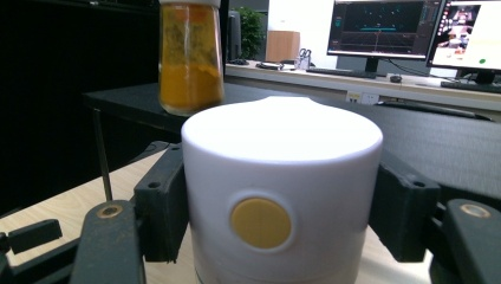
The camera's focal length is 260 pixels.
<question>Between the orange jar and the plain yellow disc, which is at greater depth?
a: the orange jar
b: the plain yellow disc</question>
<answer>a</answer>
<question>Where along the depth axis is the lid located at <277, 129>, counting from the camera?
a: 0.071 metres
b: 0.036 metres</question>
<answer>a</answer>
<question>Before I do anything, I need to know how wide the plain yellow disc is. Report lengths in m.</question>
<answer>0.014 metres</answer>
